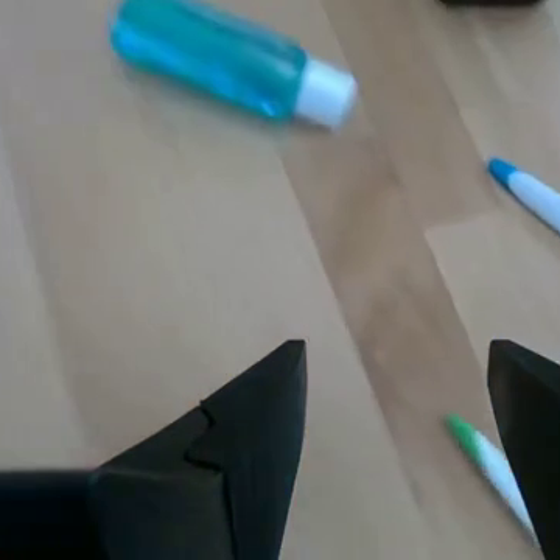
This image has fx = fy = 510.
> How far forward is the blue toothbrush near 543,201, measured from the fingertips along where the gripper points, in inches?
Around 5.3 in
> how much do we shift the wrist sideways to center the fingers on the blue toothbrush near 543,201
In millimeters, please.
76 mm right
